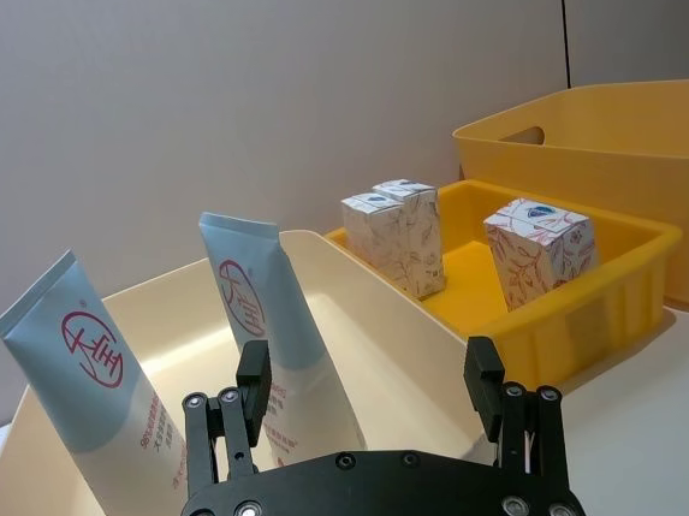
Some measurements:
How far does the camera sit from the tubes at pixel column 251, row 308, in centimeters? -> I'd estimate 20.7 cm.
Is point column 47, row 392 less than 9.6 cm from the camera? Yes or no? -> No
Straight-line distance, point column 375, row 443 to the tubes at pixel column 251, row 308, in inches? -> About 5.7 in, straight-line.
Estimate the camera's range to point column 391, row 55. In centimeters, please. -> It's roughly 47.8 cm from the lens.
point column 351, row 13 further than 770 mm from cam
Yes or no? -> No
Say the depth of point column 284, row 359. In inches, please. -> It's roughly 7.9 in from the lens.
